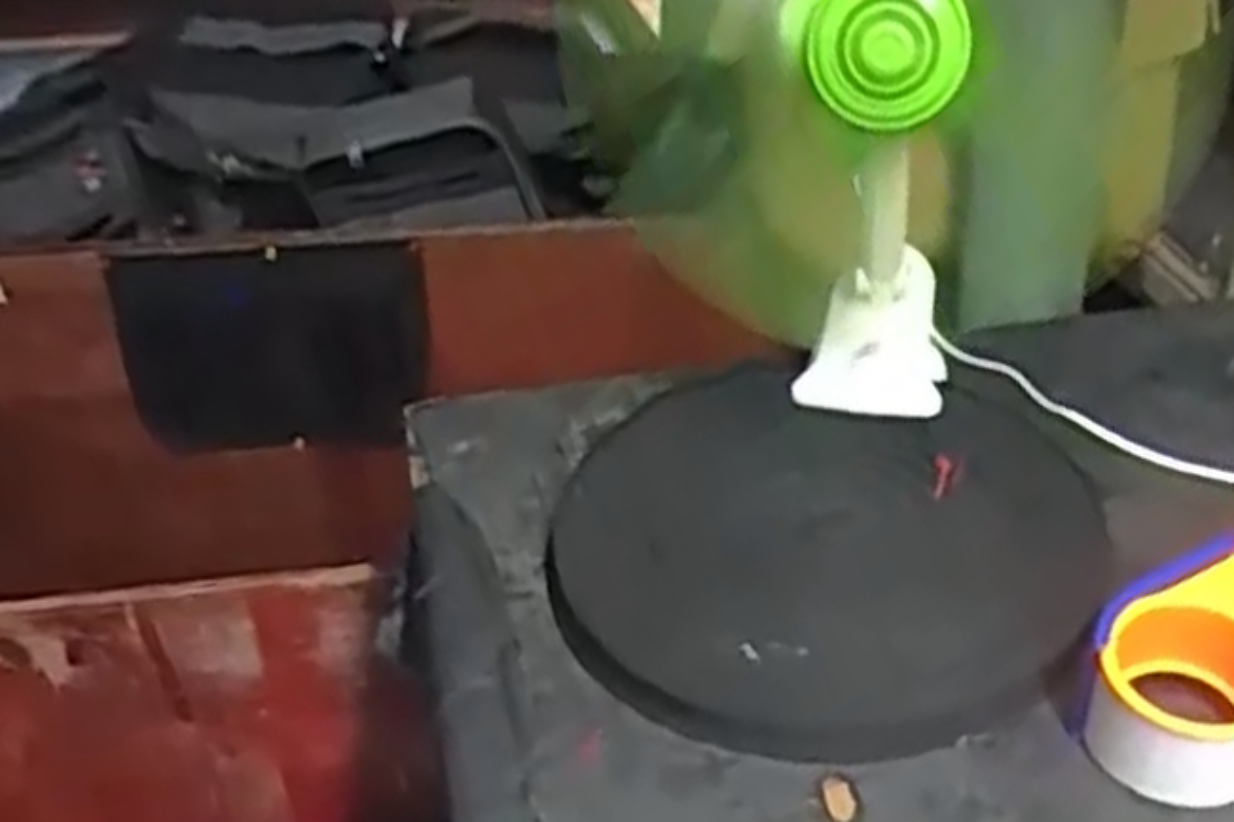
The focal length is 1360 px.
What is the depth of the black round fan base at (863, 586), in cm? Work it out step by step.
Edge pixels: (544, 564), (1108, 564)
Actual span ~ 28.8 cm
Span in pixels = 1108 - 544 = 564 px
Distance from the camera = focal length * actual span / span in pixels = 1360 * 28.8 / 564 = 69.4 cm
